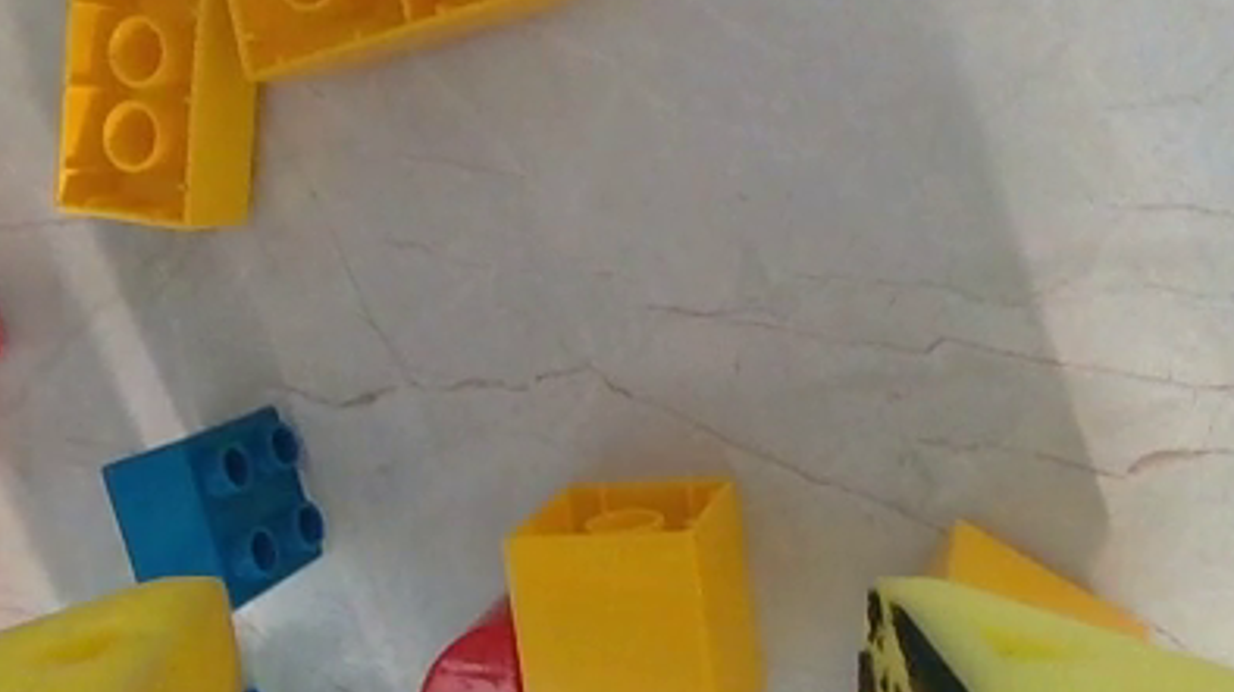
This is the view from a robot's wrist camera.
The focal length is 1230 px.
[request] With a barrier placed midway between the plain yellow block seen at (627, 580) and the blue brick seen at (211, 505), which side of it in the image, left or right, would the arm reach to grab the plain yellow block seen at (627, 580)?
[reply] Right
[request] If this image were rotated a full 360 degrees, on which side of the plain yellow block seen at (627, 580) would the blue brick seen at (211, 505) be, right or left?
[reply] Left
